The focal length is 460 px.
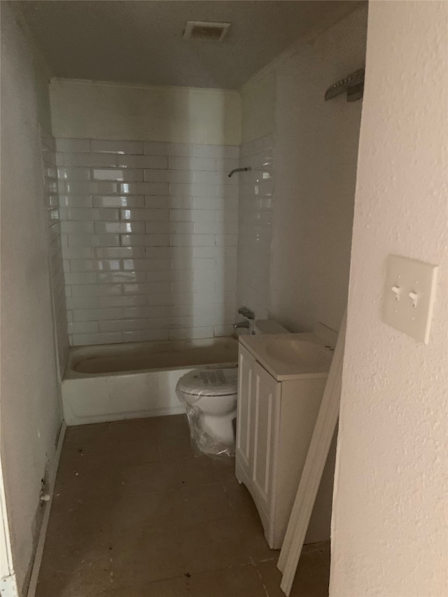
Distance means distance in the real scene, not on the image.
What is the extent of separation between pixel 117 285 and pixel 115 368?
24.3 inches

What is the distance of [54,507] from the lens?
2088mm

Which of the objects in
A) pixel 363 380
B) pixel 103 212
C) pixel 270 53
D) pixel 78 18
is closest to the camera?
pixel 363 380

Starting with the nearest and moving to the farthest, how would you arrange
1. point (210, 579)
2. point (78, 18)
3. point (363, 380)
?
point (363, 380), point (210, 579), point (78, 18)

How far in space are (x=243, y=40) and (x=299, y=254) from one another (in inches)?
43.2

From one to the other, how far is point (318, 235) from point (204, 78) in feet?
4.82

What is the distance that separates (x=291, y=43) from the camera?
231 cm

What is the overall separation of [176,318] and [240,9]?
222cm

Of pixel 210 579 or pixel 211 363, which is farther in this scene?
pixel 211 363

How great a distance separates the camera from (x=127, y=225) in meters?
3.36

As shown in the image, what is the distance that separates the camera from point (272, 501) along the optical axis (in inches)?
71.1

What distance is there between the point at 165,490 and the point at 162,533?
0.93 ft

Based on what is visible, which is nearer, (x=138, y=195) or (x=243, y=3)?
(x=243, y=3)

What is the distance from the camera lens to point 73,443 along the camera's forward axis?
2.62 m

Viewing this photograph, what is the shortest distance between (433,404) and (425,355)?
7 cm

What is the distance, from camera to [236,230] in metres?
3.56

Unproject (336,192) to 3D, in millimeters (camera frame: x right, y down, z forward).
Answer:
(494, -468, 2016)

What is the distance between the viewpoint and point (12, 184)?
1.65 metres

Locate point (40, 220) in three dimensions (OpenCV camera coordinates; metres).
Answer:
(-0.91, -0.39, 2.29)

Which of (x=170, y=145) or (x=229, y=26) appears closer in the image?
(x=229, y=26)

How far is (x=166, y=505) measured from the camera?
210cm

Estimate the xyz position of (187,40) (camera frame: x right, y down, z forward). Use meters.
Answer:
(-0.18, -1.28, 2.27)

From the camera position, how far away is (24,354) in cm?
173
